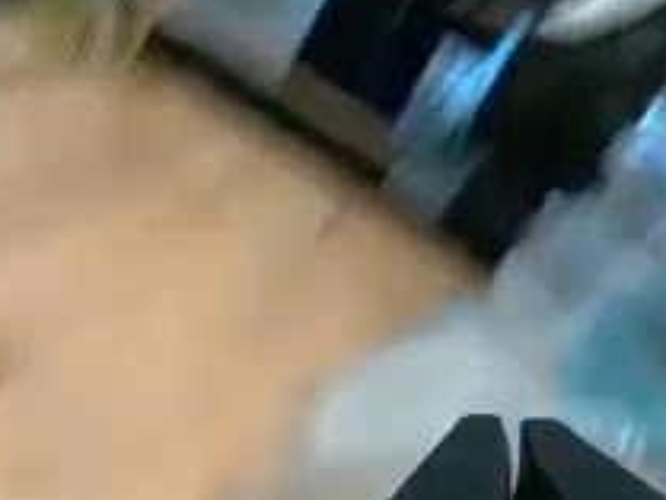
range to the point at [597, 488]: 8.4 cm.
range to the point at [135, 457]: 40.0 cm.
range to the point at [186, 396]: 45.0 cm.
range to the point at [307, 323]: 56.2 cm.
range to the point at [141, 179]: 61.5 cm.
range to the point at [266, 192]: 69.1 cm.
